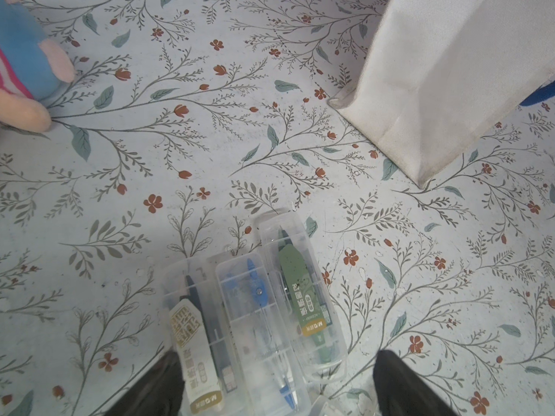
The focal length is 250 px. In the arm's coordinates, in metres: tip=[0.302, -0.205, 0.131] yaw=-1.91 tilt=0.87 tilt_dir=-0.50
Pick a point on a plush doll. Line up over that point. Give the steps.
Plush doll: at (12, 66)
Spot straight below the gripper: (260, 346)
Offset right in the picture ≈ -0.203 m
Offset up in the picture ≈ 0.191 m
Picture right, in the arm's axes = (cos(yaw), sin(yaw)) = (cos(-1.91), sin(-1.91)) = (-0.333, -0.943)
Picture up, in the arm's axes = (-sin(yaw), cos(yaw)) = (0.943, -0.333)
Move = offset right × picture right + offset up × picture up = -0.203 × (-0.333, -0.943) + 0.191 × (0.943, -0.333) = (0.248, 0.128) m
New position = tip + move = (0.302, -0.205) + (0.248, 0.128) = (0.550, -0.077) m
Distance to move = √(0.248² + 0.128²) = 0.279 m
Already lined up (within 0.02 m)? 0.279 ≥ 0.02, so no
